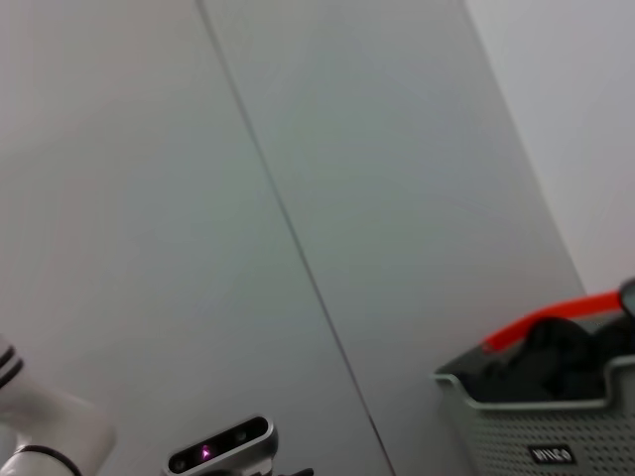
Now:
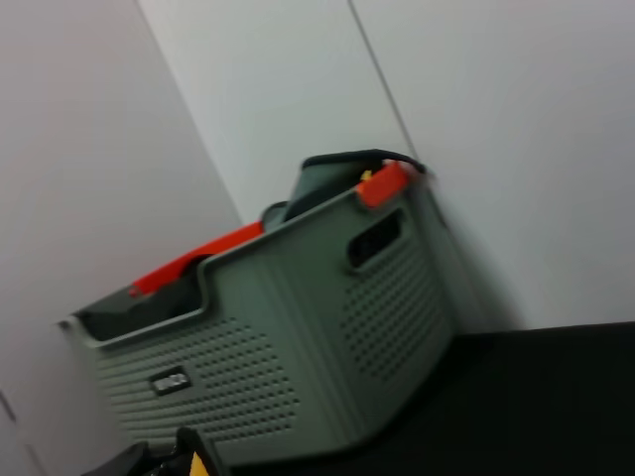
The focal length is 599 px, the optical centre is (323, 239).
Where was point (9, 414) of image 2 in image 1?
[384, 443]
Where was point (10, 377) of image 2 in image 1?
[386, 412]
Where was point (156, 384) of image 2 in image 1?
[535, 452]
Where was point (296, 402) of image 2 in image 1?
out of view
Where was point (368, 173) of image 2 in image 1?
out of view
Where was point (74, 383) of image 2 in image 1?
[433, 423]
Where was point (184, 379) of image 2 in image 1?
[568, 456]
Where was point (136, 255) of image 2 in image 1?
[483, 311]
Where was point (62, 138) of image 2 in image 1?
[426, 206]
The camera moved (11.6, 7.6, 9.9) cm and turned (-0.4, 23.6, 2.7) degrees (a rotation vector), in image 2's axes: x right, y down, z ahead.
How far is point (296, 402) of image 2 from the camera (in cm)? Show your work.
In image 1: out of view, so can't triangulate
Depth by eye ≈ 49.5 cm
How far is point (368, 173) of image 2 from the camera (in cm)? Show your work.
In image 1: out of view, so can't triangulate
Depth by eye ≈ 59.5 cm
